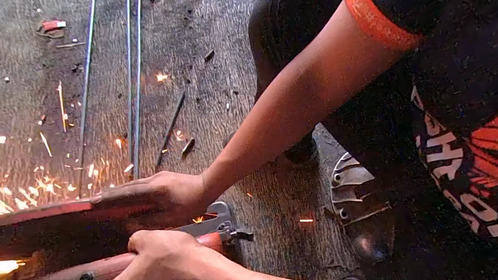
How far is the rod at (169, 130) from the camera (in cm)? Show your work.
Edge pixels: (184, 92), (156, 168)
True span ≈ 26.5 cm
Apparent span = √((184 - 156)² + (168 - 92)²) = 81 px
Focal length ≈ 230 px
Depth = focal length × true span / apparent span = 230 × 26.5 / 81 = 75.2 cm
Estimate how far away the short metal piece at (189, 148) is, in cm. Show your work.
Edge pixels: (195, 140), (181, 157)
True span ≈ 7.1 cm
Apparent span = √((195 - 181)² + (157 - 140)²) = 22 px
Depth = focal length × true span / apparent span = 230 × 7.1 / 22 = 74.2 cm
